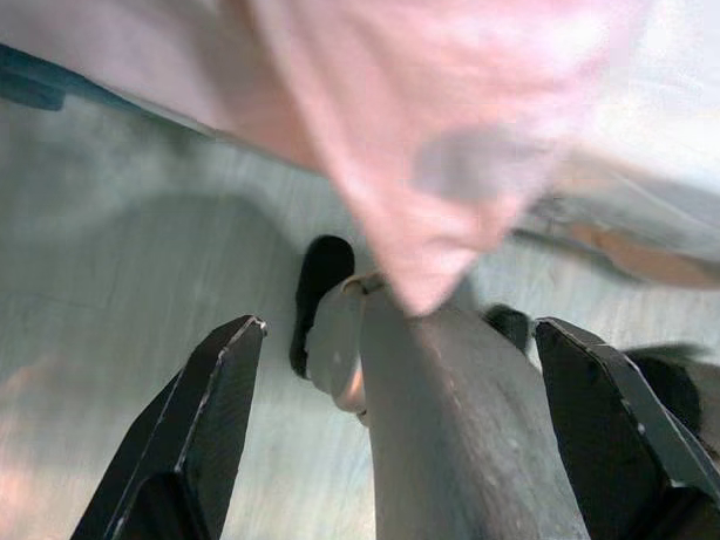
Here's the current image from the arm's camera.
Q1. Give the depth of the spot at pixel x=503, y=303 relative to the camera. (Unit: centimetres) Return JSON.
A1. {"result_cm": 67.0}

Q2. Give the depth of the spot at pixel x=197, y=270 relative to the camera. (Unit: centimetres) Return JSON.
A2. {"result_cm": 60.2}

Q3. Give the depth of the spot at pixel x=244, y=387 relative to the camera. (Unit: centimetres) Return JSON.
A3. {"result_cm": 9.9}

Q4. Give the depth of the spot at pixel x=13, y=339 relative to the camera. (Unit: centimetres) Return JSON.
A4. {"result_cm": 57.8}

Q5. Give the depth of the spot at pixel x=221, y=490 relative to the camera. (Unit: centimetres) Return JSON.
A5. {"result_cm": 8.3}

